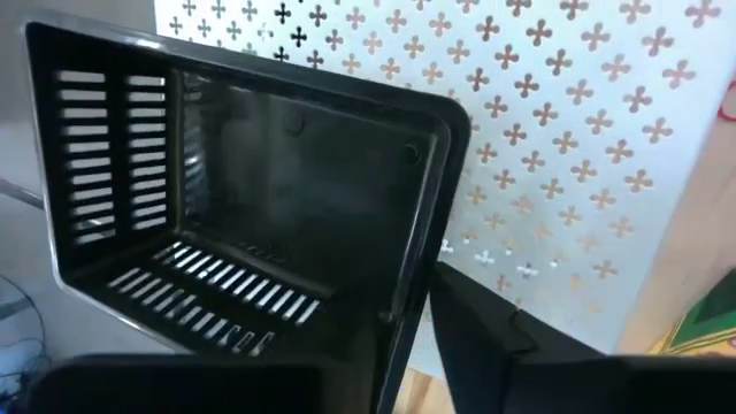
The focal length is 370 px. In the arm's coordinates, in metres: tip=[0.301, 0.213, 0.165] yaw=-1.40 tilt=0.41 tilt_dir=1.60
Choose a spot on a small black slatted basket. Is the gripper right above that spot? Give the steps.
Small black slatted basket: pixel (230, 219)
Spot straight below the gripper: (438, 232)
Offset right in the picture ≈ -0.098 m
Offset up in the picture ≈ -0.004 m
Picture right, in the arm's axes = (cos(yaw), sin(yaw)) = (cos(-1.40), sin(-1.40)) = (0.170, -0.985)
Picture up, in the arm's axes = (-sin(yaw), cos(yaw)) = (0.985, 0.170)
Move = offset right × picture right + offset up × picture up = -0.098 × (0.170, -0.985) + (-0.004) × (0.985, 0.170) = (-0.021, 0.096) m
New position = tip + move = (0.301, 0.213) + (-0.021, 0.096) = (0.280, 0.309) m
Length of the move = √((-0.021)² + 0.096²) = 0.098 m
Lined up (within 0.02 m)? 0.098 ≥ 0.02, so no
